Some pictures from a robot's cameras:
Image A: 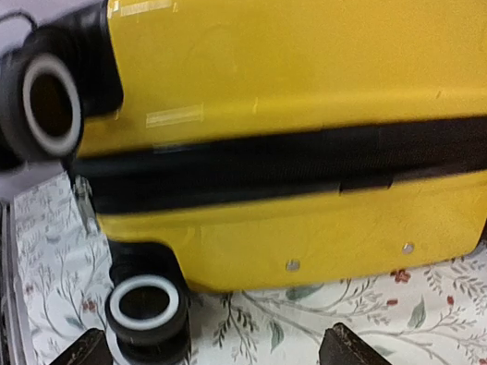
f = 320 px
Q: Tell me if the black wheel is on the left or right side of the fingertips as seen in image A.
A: left
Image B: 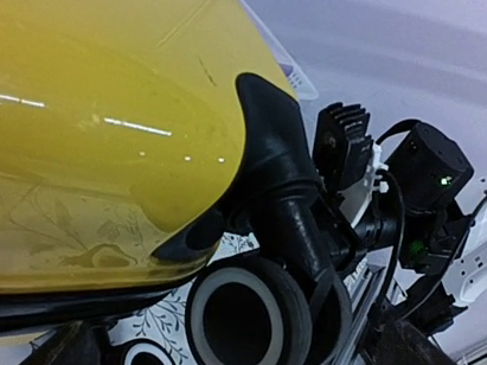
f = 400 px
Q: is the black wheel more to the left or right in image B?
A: right
